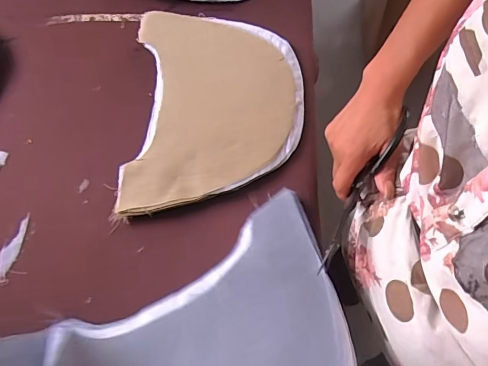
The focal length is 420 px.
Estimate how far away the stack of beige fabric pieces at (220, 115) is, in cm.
53.6
